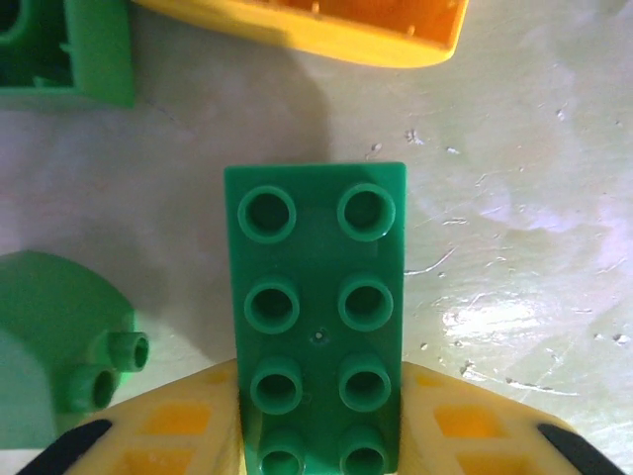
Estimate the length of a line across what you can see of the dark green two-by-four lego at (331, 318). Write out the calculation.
Real span ≈ 3.2 cm
Edges: (233, 318), (403, 318)
Span in the image = 403 − 233 = 170 px
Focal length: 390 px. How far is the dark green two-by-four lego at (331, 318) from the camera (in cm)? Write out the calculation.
Distance = focal length × real span / span in the image = 390 × 3.2 / 170 = 7.3 cm
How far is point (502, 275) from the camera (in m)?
0.09
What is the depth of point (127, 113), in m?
0.09
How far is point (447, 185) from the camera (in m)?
0.09
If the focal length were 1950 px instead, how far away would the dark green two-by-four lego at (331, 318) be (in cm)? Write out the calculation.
Distance = focal length × real span / span in the image = 1950 × 3.2 / 170 = 36.7 cm
